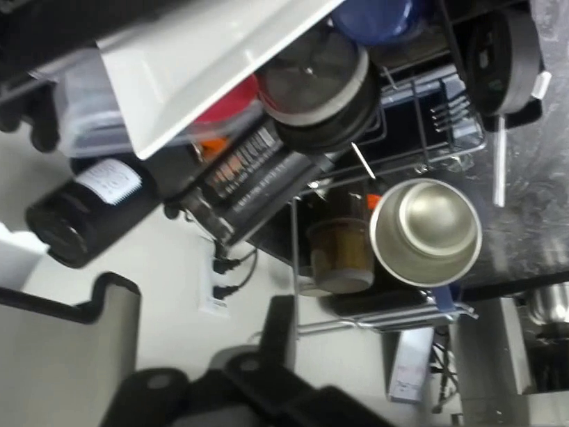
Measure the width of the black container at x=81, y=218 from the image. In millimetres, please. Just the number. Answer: 74
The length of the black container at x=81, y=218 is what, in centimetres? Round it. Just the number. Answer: 13
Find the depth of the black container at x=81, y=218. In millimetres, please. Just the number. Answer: 513
